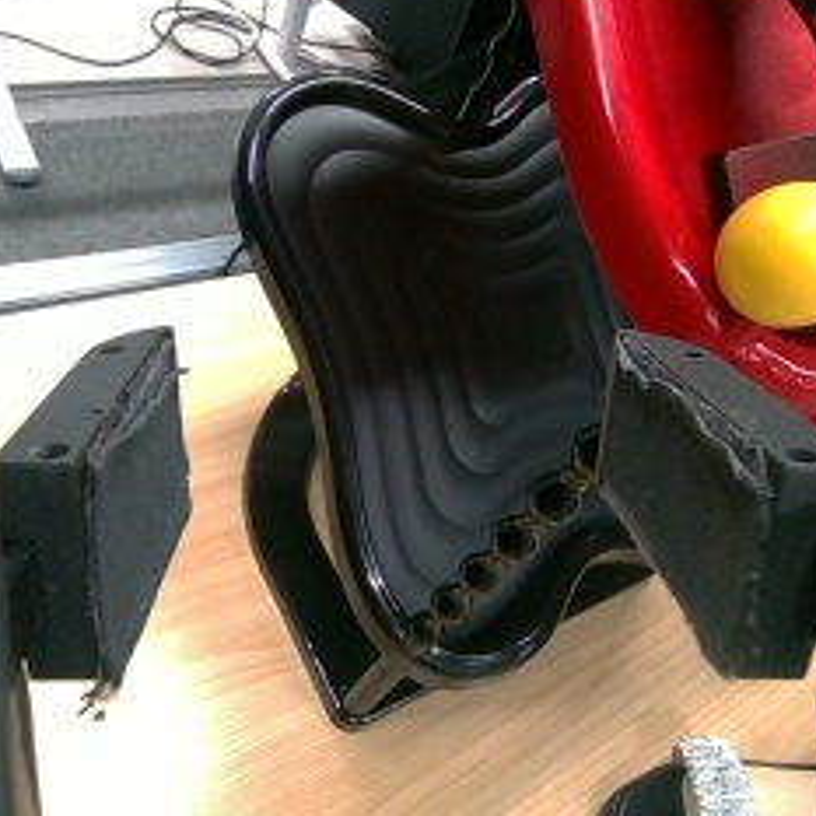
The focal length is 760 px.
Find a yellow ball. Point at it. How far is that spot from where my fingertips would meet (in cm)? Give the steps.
Where the fingertips would meet: at (380, 363), depth ≈ 10.8 cm
Yellow ball: at (796, 236), depth ≈ 15.6 cm
Forward = object depth - fingertip depth = 15.6 - 10.8 = 4.8 cm
Right of the fingertips ≈ 8.8 cm
Down from the fingertips ≈ -2.8 cm
Total distance = √(forward² + right² + down²) = √(4.8² + 8.8² + (-2.8)²) = 10.4 cm
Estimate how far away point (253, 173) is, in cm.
34.6
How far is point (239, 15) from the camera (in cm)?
215.8
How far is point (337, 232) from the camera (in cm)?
36.6
